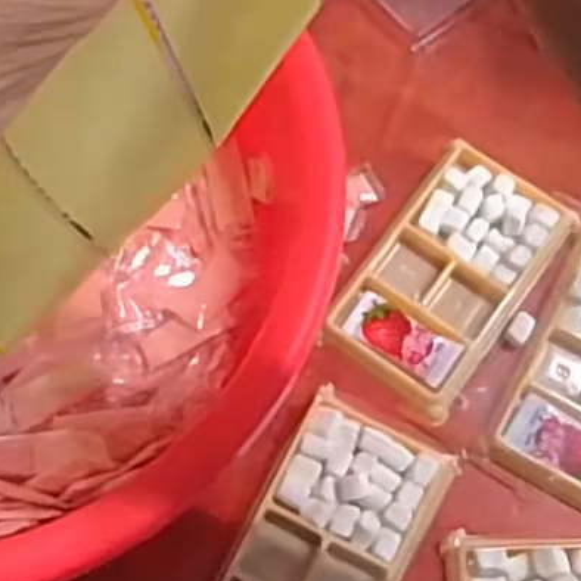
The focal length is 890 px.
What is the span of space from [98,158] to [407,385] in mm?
266

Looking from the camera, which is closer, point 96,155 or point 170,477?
point 96,155

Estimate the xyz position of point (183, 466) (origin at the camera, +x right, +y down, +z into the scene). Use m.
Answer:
(-0.039, 0.064, 0.323)

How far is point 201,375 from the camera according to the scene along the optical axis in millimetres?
390

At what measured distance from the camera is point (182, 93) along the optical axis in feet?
0.664

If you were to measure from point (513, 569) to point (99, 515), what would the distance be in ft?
0.645

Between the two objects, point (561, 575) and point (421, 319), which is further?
point (421, 319)

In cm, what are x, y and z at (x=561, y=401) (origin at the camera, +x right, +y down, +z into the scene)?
(13.1, 5.4, 42.9)

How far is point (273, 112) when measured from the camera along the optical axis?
39.9cm

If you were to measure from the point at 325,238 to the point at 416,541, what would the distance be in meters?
0.156

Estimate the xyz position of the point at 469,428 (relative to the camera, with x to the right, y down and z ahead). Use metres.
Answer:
(0.087, 0.067, 0.433)

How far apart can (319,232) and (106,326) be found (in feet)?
0.360

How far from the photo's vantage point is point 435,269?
45.8cm

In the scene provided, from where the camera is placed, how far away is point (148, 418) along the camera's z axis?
0.384 metres

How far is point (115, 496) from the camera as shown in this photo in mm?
319

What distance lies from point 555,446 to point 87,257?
271 mm

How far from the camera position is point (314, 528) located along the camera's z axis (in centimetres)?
41.0

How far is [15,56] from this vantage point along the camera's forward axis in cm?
13.3

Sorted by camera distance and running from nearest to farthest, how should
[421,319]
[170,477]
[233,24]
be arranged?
[233,24], [170,477], [421,319]

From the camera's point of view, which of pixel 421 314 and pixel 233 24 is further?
pixel 421 314

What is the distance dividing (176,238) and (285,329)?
0.355ft

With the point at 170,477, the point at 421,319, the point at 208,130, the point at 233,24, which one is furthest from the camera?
the point at 421,319

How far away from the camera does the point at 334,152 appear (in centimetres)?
35.5
